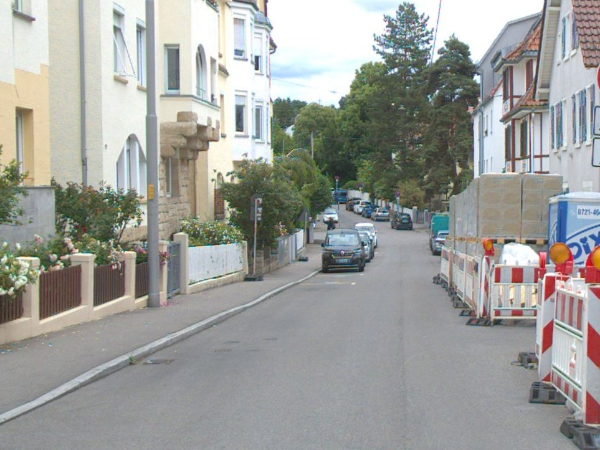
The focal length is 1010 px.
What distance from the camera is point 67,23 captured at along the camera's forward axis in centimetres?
2589

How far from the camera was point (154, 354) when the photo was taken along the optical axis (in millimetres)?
14419

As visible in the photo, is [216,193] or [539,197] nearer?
[539,197]

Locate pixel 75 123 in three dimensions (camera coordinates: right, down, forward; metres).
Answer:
(-5.60, -2.42, 26.00)

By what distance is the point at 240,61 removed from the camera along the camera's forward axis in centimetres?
4532

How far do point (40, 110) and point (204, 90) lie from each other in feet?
42.7

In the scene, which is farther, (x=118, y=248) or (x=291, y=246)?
(x=291, y=246)

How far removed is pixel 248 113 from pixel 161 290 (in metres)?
23.2

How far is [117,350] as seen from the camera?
1419cm

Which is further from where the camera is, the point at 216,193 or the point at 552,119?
the point at 216,193

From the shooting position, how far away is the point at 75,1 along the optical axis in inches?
1020

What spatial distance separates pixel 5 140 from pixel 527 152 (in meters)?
31.7

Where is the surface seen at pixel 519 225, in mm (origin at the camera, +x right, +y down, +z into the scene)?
(4434, 11, 20045)

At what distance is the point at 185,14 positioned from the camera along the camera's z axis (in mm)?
31720

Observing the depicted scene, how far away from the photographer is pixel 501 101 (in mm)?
61149

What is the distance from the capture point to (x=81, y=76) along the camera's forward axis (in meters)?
25.9

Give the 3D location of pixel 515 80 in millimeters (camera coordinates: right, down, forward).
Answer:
(10819, -6956, 49844)

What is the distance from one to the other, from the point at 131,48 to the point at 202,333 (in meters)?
12.8

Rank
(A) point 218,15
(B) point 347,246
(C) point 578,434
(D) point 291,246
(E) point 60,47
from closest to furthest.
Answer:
(C) point 578,434, (E) point 60,47, (A) point 218,15, (B) point 347,246, (D) point 291,246

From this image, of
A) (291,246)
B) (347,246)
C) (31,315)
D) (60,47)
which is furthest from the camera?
(291,246)

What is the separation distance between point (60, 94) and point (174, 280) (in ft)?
17.6

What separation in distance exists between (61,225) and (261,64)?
29181mm

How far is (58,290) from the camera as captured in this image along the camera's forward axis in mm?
16661
